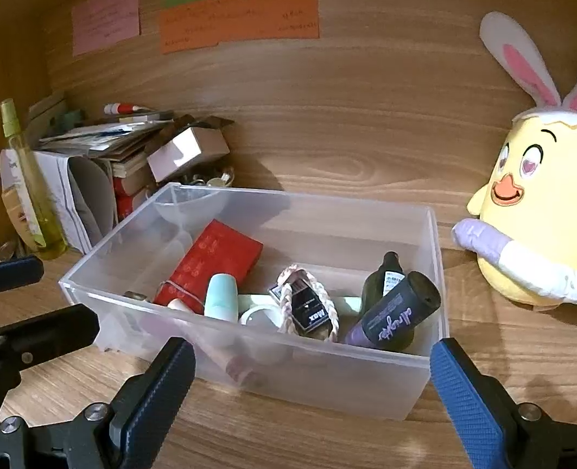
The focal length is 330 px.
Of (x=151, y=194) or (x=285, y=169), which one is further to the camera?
(x=285, y=169)

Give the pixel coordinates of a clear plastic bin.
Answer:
(327, 378)

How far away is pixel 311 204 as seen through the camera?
29.7 centimetres

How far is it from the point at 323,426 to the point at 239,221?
207 millimetres

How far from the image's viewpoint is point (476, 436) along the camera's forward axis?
6.7 centimetres

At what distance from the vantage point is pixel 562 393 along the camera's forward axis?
171 millimetres

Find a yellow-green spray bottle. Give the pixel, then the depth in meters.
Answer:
[29,183], 0.323 meters

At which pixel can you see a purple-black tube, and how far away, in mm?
(397, 316), 172 mm

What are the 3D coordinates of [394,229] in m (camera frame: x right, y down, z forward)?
(0.094, -0.005, 0.286)

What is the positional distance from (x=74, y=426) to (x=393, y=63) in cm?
37.2

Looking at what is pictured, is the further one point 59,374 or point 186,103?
point 186,103

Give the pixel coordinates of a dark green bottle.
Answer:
(384, 280)

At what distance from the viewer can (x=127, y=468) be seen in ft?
0.18

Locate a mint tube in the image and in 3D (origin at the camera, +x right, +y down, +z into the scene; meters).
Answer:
(222, 297), at (-0.050, 0.047, 0.248)

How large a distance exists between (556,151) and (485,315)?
15.5 centimetres

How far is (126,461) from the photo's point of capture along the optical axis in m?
0.06

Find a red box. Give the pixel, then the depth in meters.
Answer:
[214, 259], 0.293 meters

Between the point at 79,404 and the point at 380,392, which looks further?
the point at 79,404

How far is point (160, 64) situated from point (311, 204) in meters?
0.29

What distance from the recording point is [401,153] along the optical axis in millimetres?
356

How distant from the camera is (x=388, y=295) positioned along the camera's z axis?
18.3 cm

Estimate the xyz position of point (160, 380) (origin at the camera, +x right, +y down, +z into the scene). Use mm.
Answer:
(-37, 41, 85)

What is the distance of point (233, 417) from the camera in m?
0.20
